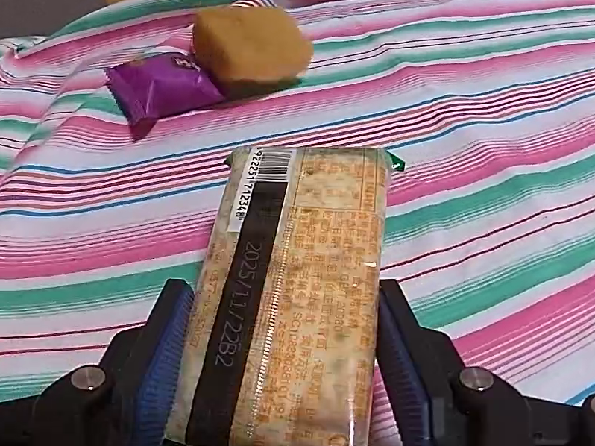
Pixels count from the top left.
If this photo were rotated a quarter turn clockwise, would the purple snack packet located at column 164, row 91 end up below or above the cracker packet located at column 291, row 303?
above
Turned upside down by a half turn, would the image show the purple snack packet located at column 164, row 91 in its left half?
no
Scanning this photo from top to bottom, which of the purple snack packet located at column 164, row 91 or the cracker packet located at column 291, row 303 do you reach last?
the cracker packet
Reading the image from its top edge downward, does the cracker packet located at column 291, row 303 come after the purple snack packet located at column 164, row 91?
yes
